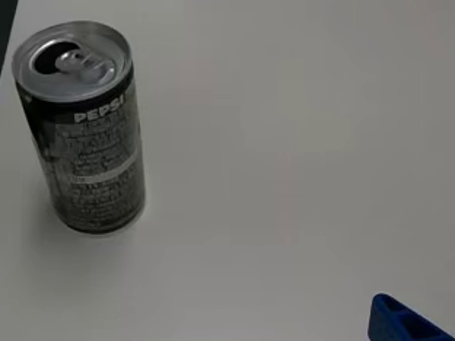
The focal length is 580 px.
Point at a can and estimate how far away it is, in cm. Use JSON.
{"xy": [79, 98], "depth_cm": 23.1}
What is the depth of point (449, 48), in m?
0.401
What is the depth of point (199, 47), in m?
0.398
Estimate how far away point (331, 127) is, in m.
0.348
